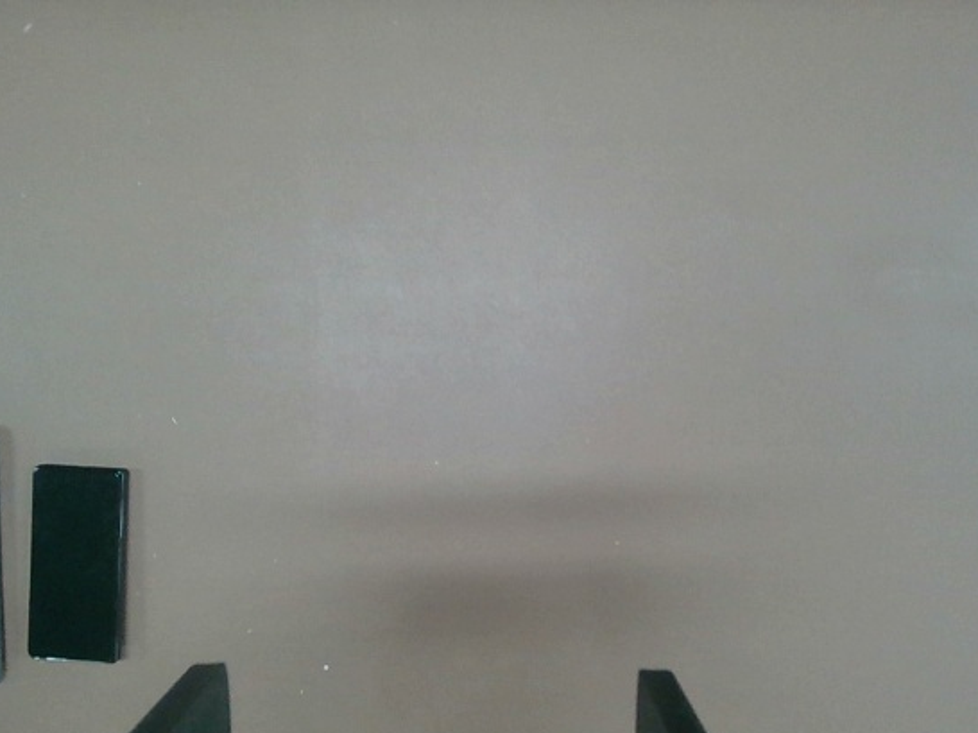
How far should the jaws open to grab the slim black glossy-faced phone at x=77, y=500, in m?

approx. 0.076 meters

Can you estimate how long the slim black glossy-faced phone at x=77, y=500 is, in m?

approx. 0.156 meters

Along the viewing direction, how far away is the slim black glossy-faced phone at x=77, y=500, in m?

approx. 0.545 meters

